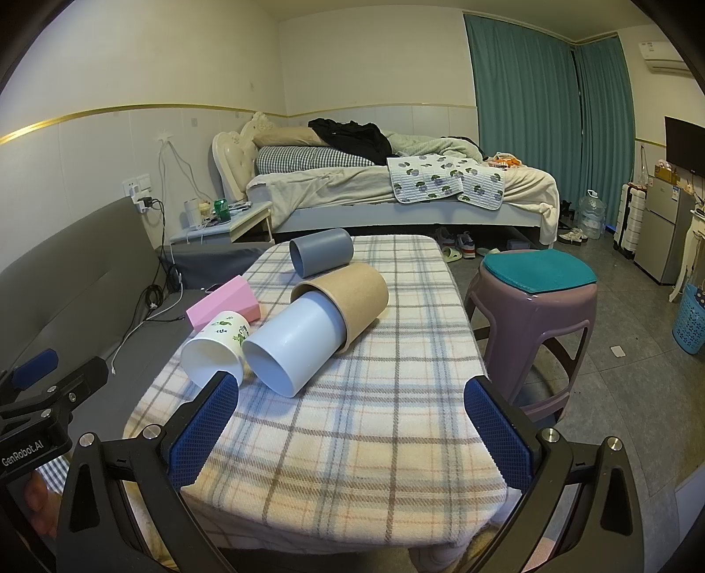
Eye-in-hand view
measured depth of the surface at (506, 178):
1278 mm.
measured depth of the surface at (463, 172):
1322 mm.
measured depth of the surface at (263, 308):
405 mm.
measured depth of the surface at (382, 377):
267 mm.
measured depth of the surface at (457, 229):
1677 mm.
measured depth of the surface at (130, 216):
761 mm.
